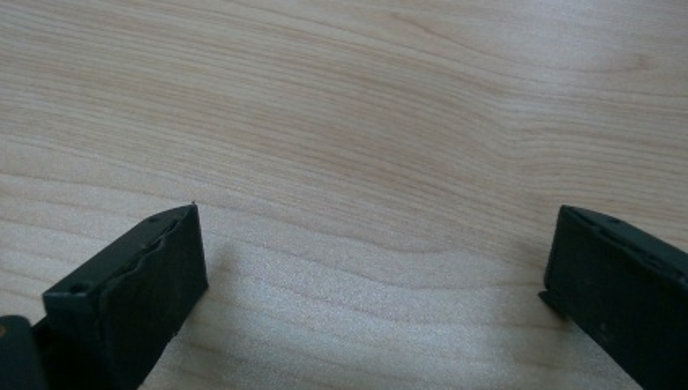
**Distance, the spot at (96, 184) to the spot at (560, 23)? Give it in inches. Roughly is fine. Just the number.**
7

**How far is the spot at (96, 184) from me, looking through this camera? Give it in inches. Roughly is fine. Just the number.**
4

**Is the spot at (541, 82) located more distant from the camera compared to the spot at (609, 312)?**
yes

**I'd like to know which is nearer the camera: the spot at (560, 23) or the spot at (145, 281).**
spot at (145, 281)

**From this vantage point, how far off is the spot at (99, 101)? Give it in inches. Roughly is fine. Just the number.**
5

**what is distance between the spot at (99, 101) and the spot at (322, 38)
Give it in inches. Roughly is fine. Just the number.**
3

